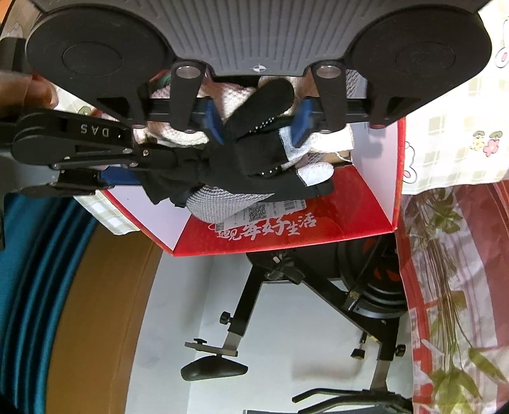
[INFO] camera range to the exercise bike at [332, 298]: 831 millimeters.
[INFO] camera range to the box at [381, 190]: 232 millimeters.
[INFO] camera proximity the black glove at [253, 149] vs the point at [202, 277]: The black glove at [253, 149].
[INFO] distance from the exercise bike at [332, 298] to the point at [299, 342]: 323 millimeters.
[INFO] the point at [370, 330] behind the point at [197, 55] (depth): 662 millimeters.
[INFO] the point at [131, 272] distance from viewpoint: 627 millimeters.
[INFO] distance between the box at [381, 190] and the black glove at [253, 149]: 155 millimeters.
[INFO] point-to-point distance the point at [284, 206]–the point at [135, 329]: 582 millimeters.
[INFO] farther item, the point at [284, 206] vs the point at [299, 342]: The point at [299, 342].
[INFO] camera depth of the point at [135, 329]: 543 millimeters.
